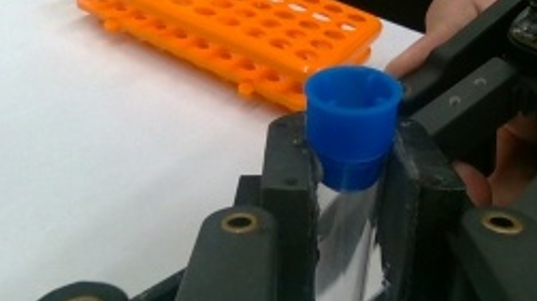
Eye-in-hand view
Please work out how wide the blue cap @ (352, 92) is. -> about 0.7 in
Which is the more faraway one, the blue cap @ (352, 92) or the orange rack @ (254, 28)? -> the orange rack
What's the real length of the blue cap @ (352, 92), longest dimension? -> about 1.0 in
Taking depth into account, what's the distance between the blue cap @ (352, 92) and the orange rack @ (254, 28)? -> about 10.2 in
